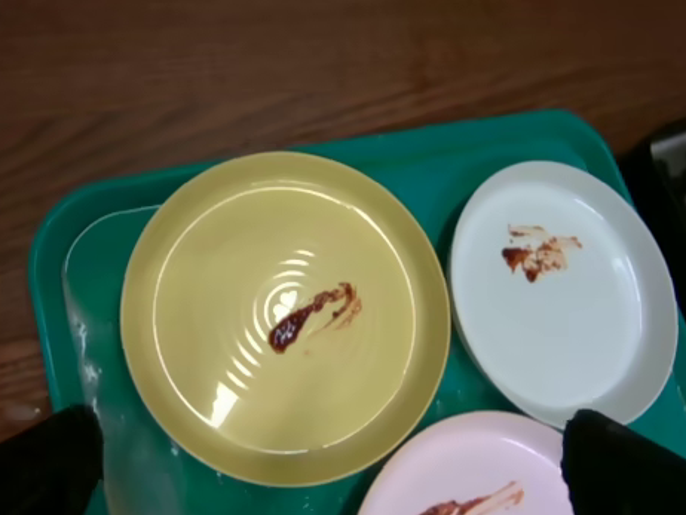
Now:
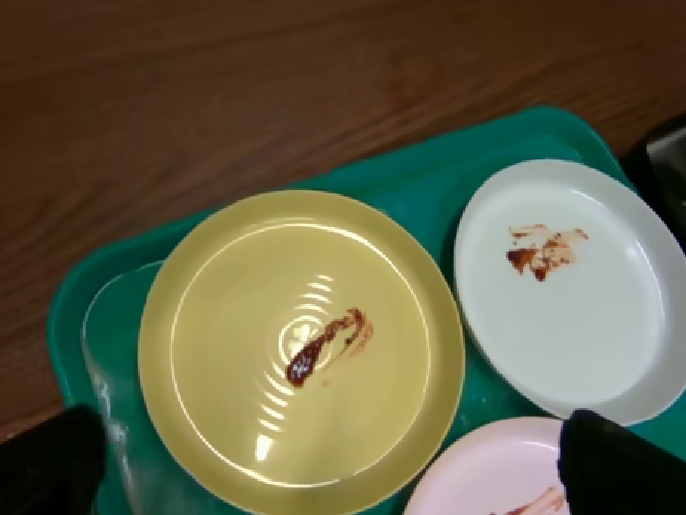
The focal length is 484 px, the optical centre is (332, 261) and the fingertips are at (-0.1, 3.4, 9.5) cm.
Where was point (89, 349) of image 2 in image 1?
[70, 286]
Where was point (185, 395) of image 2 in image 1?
[164, 347]
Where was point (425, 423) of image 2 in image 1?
[400, 405]
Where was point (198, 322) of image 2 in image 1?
[185, 275]
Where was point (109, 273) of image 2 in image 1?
[99, 210]
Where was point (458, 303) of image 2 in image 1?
[449, 292]
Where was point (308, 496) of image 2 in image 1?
[273, 461]
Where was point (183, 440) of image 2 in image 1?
[157, 391]
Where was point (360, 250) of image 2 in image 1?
[359, 224]
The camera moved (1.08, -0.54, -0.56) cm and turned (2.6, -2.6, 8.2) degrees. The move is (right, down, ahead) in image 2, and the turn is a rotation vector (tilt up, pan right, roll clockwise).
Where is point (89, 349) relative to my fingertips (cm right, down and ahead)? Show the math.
In image 1: (70, 286)
Lens distortion: small
With the camera's turn undone = (70, 286) rotated by (-2.6, 2.6, -8.2) degrees = (104, 342)
Shift in x = 104 - 89 = 15 px
Pixels from centre = 104 - 332 = -228 px
Depth = (focal length × move right - pixels from centre × move ahead) / shift = (484 × 1.08 - (-228) × (-0.56)) / 15 = (522.72 - 127.68) / 15 = 395.04 / 15 = 26.3 cm
Right of the camera = (x - centre x) × depth / focal length = (89 - 332) × 26.3 / 484 = -13.2 cm
Down from the camera = (y - centre y) × depth / focal length = (349 - 261) × 26.3 / 484 = 4.8 cm
Offset = (right, down, depth) - fingertips = (-13.2, 4.8, 26.3) - (-0.1, 3.4, 9.5) = (-13.1, 1.4, 16.8) cm
Would closing now pinch that exact spot? no
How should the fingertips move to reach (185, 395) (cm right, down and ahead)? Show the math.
In image 1: (164, 347)
Lens distortion: small
With the camera's turn undone = (164, 347) rotated by (-2.6, 2.6, -8.2) degrees = (202, 390)
Shift in x = 202 - 185 = 17 px
Pixels from centre = 202 - 332 = -130 px
Depth = (focal length × move right - pixels from centre × move ahead) / shift = (484 × 1.08 - (-130) × (-0.56)) / 17 = (522.72 - 72.8) / 17 = 449.92 / 17 = 26.5 cm
Right of the camera = (x - centre x) × depth / focal length = (185 - 332) × 26.5 / 484 = -8.0 cm
Down from the camera = (y - centre y) × depth / focal length = (395 - 261) × 26.5 / 484 = 7.3 cm
Offset = (right, down, depth) - fingertips = (-8.0, 7.3, 26.5) - (-0.1, 3.4, 9.5) = (-7.9, 3.9, 17.0) cm
Would closing now pinch that exact spot? no
